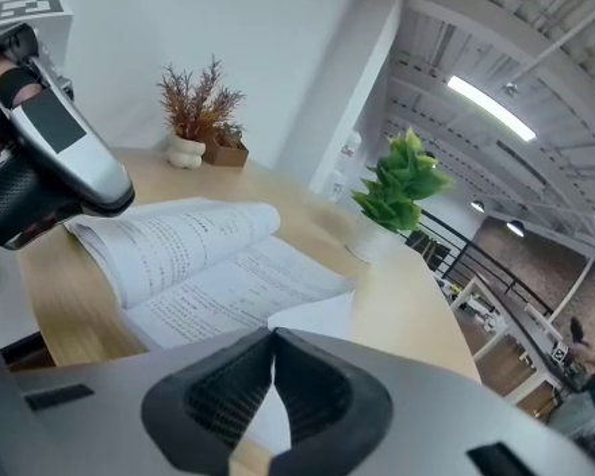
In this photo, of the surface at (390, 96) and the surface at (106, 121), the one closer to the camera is the surface at (106, 121).
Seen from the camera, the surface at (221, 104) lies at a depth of forty-three centimetres.
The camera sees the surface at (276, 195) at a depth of sixty-four centimetres.
